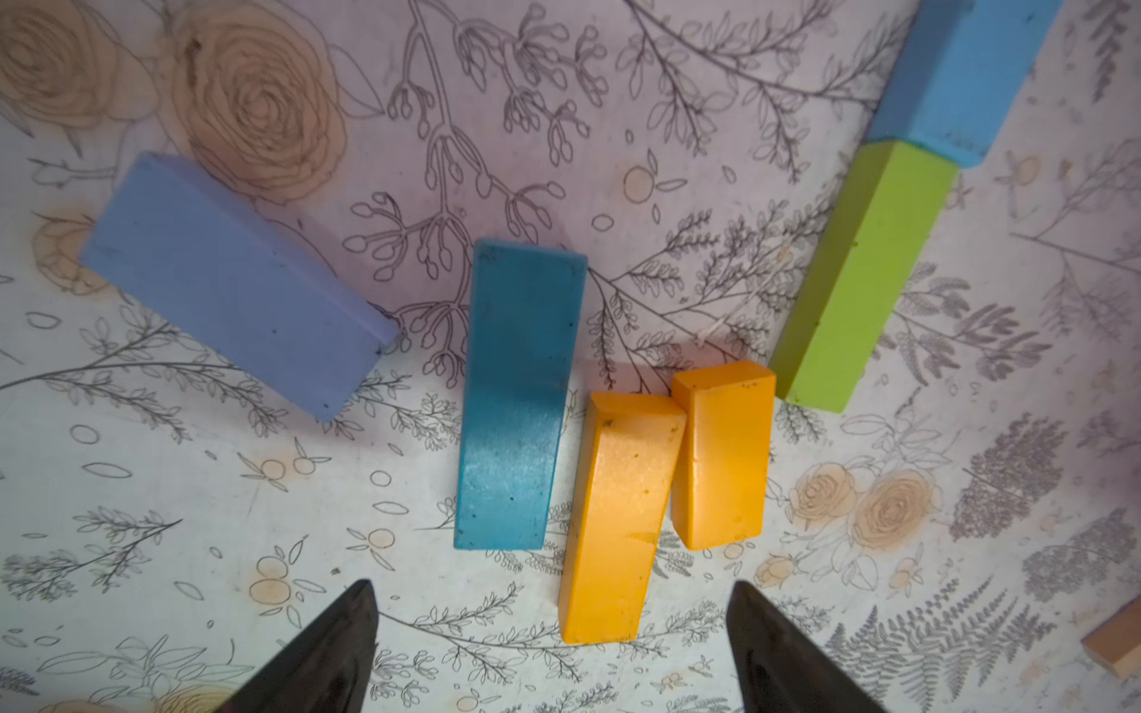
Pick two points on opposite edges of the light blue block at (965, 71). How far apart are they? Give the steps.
True span ≈ 3.1 cm
Edges: (904, 45), (1016, 93)
Apparent span = sqrt((1016 - 904)^2 + (93 - 45)^2) = 122 px
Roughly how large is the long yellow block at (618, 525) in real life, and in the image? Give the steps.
True span ≈ 9.0 cm
Edges: (601, 642), (639, 395)
Apparent span = sqrt((639 - 601)^2 + (642 - 395)^2) = 250 px
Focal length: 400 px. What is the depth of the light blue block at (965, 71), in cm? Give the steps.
Distance = focal length * true span / apparent span = 400 * 3.1 / 122 = 10.2 cm
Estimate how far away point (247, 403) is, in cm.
11.3
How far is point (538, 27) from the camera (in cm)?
9.5
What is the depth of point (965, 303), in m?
0.14
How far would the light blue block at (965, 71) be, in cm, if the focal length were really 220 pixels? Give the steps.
Distance = focal length * true span / apparent span = 220 * 3.1 / 122 = 5.6 cm
